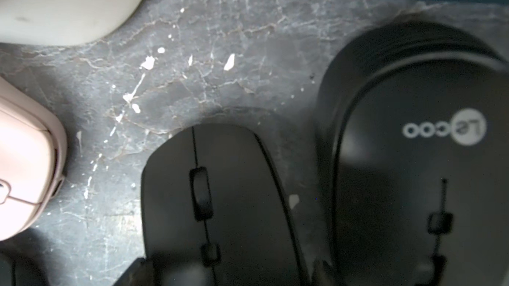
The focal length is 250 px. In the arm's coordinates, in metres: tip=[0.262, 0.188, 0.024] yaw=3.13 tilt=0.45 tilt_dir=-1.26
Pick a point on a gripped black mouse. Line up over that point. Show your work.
Gripped black mouse: at (218, 214)
Going straight down, the gripper lands at: (235, 270)
Error right in the image ≈ -0.005 m
Error up in the image ≈ 0.023 m
Image right, in the arm's axes = (cos(yaw), sin(yaw)) = (cos(3.13), sin(3.13)) = (-1.000, 0.012)
Image up, in the arm's axes = (-sin(yaw), cos(yaw)) = (-0.012, -1.000)
Move = error right * image right + error up * image up = -0.005 * (-1.000, 0.012) + 0.023 * (-0.012, -1.000) = (0.005, -0.023) m
New position = tip + move = (0.262, 0.188) + (0.005, -0.023) = (0.267, 0.165) m
Length of the move = sqrt(0.005^2 + (-0.023)^2) = 0.024 m
Lined up already (within 0.02 m)? 0.024 >= 0.02, so no
